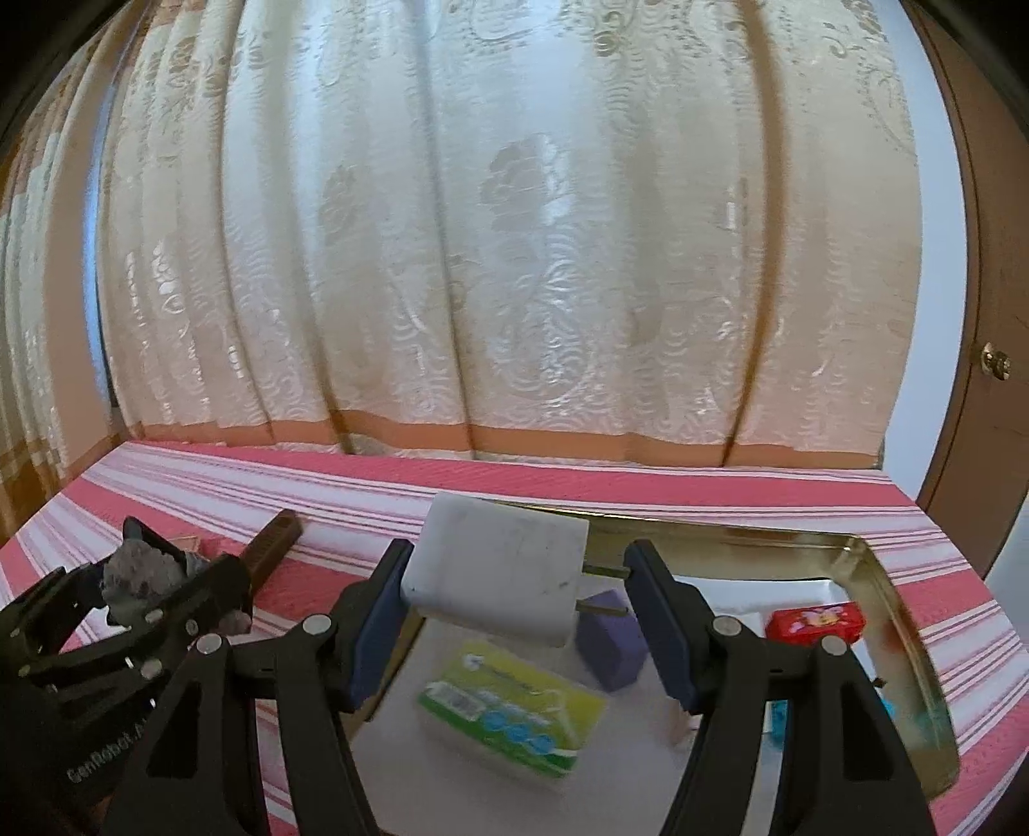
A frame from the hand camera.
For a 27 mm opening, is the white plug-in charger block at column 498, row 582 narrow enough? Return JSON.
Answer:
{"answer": false}
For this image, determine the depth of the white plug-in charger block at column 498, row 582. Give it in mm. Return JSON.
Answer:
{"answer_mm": 99}
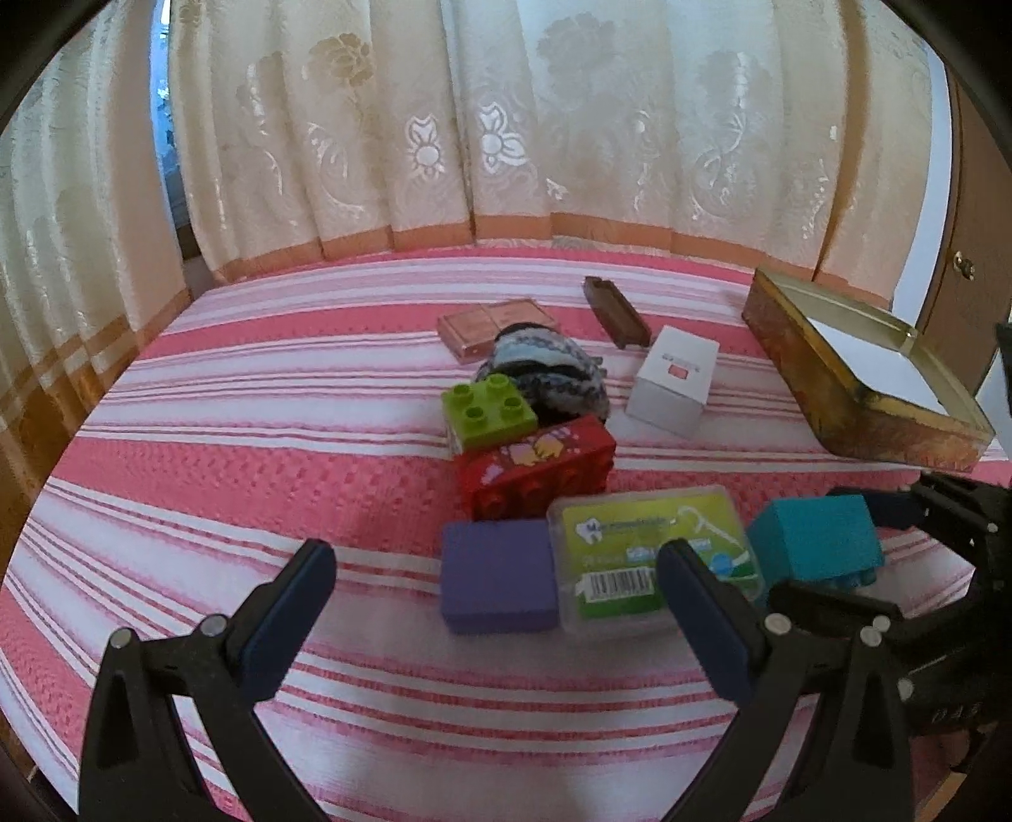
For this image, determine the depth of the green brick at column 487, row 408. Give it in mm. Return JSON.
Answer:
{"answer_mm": 157}
